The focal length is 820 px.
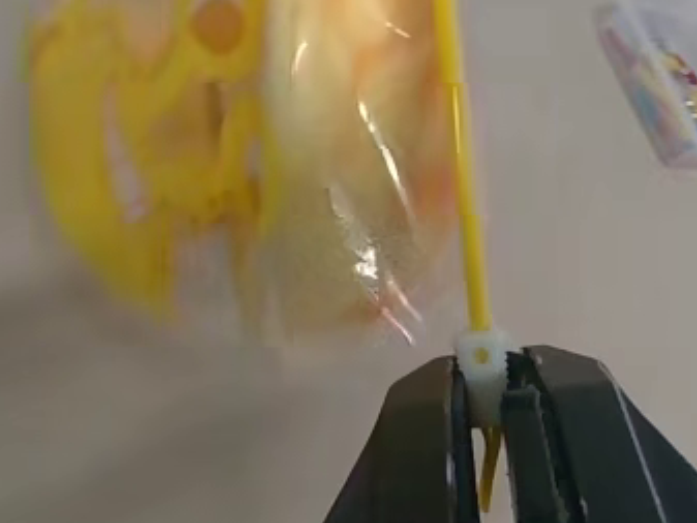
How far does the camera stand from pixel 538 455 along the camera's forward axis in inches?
2.91

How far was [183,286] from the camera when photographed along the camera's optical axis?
19.7 cm

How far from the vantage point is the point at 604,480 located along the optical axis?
0.07 m

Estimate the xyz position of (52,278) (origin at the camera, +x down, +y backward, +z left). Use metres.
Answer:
(0.004, -0.183, 0.064)

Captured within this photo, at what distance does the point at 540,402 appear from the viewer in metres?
0.08

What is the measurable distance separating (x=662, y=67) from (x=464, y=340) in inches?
14.06

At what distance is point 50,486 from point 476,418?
0.339 feet

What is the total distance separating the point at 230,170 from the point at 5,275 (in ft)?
0.23

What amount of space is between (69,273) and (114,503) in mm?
52

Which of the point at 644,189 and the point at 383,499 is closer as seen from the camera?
the point at 383,499

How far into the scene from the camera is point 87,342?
18.0 cm

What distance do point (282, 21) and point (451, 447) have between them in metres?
0.06

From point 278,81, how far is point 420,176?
0.02 meters

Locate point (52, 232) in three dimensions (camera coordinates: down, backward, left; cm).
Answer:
(-0.6, -18.8, 6.6)

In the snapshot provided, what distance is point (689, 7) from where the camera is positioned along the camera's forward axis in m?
0.45

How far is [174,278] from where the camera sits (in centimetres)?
19.6

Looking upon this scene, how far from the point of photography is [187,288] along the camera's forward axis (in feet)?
0.65

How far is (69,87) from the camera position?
187mm

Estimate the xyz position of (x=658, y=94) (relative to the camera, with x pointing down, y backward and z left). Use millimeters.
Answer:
(-83, -398, -154)
